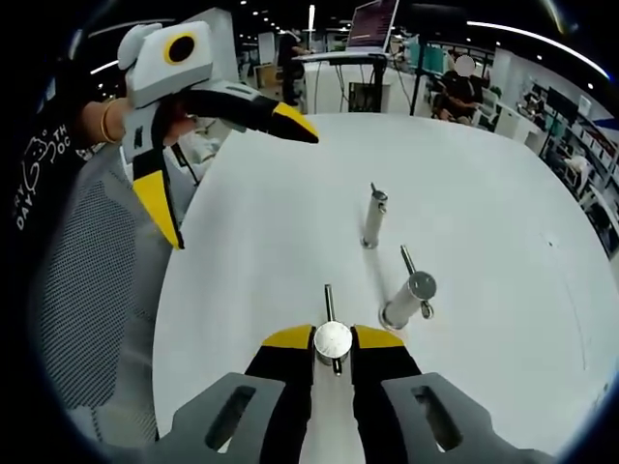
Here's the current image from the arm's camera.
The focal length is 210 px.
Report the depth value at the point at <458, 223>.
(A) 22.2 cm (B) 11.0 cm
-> A
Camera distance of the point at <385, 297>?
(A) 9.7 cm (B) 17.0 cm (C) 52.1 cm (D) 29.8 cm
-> B
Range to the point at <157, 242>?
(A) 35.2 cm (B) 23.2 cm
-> B
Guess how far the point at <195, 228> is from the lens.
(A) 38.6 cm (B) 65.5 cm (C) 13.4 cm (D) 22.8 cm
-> D
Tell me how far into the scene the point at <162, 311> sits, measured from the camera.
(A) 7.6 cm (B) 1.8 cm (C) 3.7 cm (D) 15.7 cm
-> D
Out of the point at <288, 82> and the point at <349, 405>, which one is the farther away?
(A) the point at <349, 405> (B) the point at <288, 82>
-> B
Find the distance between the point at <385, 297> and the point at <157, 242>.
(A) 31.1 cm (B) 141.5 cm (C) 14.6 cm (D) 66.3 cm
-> A
